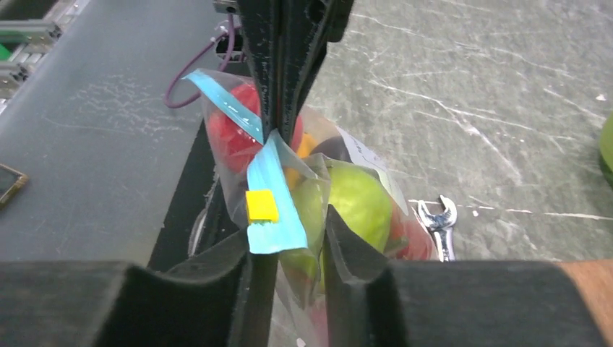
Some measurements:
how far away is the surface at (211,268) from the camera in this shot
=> approx. 7.2 centimetres
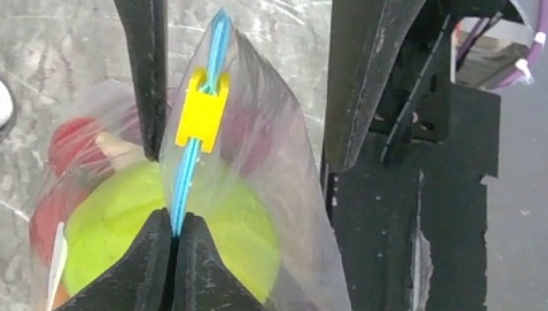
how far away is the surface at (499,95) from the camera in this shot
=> approx. 45.9 centimetres
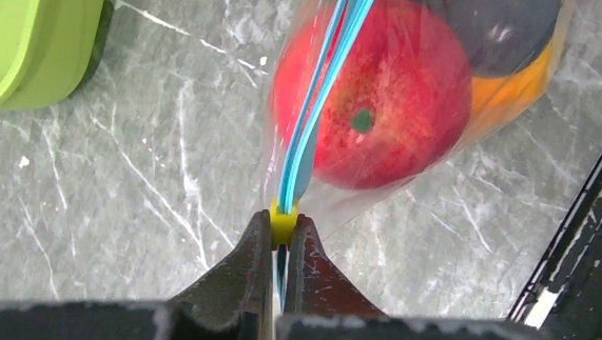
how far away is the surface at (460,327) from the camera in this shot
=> approx. 3.3 centimetres
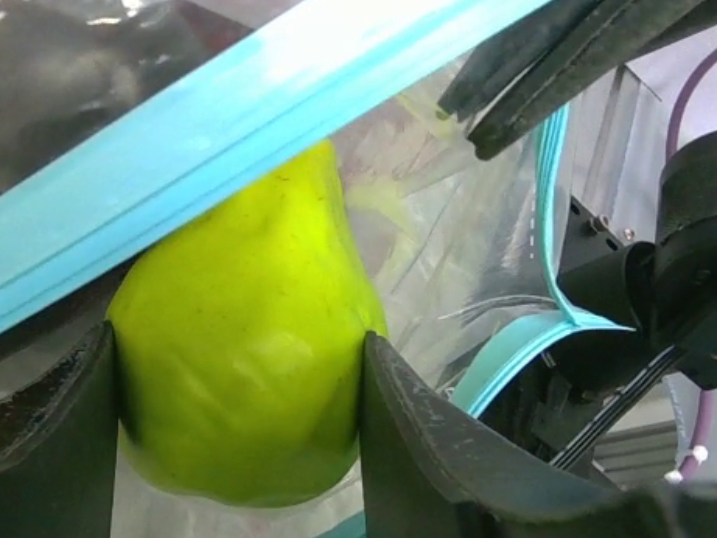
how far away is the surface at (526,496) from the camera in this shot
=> approx. 6.6 centimetres
